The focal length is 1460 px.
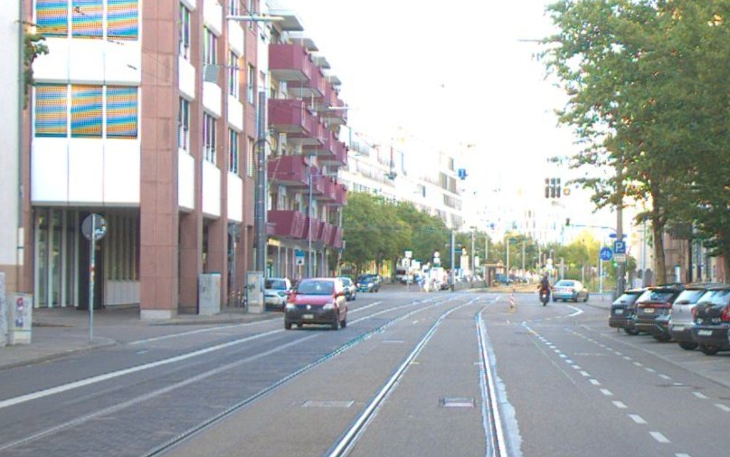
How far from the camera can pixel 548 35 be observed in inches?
1729

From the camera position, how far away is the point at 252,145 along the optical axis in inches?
2869

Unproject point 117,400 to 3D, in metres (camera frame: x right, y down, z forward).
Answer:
(-3.10, 2.07, 18.74)

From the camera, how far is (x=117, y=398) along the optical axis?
19.3 metres

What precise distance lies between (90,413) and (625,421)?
6136mm

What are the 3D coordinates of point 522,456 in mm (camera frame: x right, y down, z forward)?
(1369, 1891, 12602)

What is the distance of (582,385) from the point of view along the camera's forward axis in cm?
2107

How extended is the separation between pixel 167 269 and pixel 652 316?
20.8 meters

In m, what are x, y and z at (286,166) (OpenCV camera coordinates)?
(-4.05, -3.08, 77.07)

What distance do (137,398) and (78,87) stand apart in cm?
3533

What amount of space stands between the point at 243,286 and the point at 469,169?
13.6 metres

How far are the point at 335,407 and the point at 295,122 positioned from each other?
198 ft

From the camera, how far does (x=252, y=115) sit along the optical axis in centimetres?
7139

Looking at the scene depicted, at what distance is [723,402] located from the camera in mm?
19065

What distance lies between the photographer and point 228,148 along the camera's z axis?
211ft

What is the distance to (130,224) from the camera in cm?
6405

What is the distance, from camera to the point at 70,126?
5307 centimetres

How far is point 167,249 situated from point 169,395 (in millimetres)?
33698
